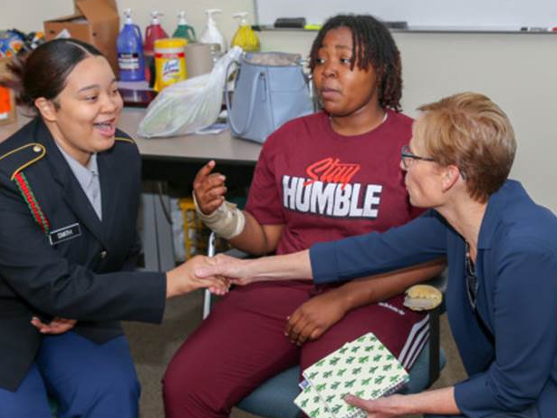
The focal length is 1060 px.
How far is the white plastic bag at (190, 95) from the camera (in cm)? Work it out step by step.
Opposite edges: (138, 134), (242, 50)
Actual size ≈ 44.4 cm
Apparent size = √((242 − 138)² + (134 − 50)²) = 134 px
Depth = focal length × actual size / apparent size = 1060 × 44.4 / 134 = 351.2 cm
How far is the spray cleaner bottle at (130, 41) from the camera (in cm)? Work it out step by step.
Opposite edges: (127, 9), (132, 82)
Actual size ≈ 28.9 cm
Apparent size = √((132 − 127)² + (82 − 9)²) = 73 px
Depth = focal length × actual size / apparent size = 1060 × 28.9 / 73 = 419.6 cm
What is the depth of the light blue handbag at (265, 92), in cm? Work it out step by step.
Opposite edges: (261, 52), (261, 144)
Actual size ≈ 28.6 cm
Apparent size = 144 − 52 = 92 px
Depth = focal length × actual size / apparent size = 1060 × 28.6 / 92 = 329.5 cm
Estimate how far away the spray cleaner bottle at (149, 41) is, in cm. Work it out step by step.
Opposite edges: (157, 12), (152, 86)
Actual size ≈ 30.0 cm
Apparent size = √((157 − 152)² + (86 − 12)²) = 74 px
Depth = focal length × actual size / apparent size = 1060 × 30.0 / 74 = 429.7 cm
